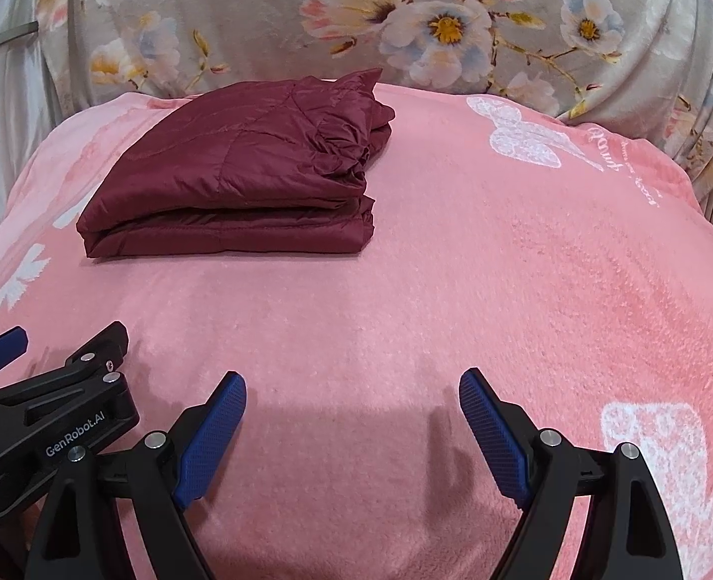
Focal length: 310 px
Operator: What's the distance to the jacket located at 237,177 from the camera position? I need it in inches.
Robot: 6.5 inches
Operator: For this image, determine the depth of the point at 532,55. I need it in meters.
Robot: 0.400 meters
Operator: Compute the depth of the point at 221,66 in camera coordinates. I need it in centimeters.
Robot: 47.1 centimeters
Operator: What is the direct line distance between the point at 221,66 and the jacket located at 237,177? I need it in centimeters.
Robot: 54.0 centimeters
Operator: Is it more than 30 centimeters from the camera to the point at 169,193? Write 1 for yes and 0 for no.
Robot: 0
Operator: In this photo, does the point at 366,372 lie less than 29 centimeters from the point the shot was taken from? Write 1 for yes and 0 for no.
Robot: 1
